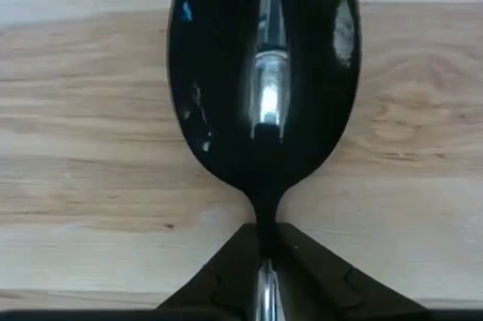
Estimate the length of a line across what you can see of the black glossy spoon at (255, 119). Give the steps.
Actual size ~ 4.4 cm
Endpoints: (179, 119), (347, 119)
Size in the image = 347 - 179 = 168 px
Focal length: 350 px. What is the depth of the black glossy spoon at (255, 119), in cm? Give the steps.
Depth = focal length * actual size / size in the image = 350 * 4.4 / 168 = 9.2 cm
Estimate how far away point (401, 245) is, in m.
0.111
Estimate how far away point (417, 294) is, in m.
0.117
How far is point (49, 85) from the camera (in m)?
0.097
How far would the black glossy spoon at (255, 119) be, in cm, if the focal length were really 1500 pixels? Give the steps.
Depth = focal length * actual size / size in the image = 1500 * 4.4 / 168 = 39.3 cm
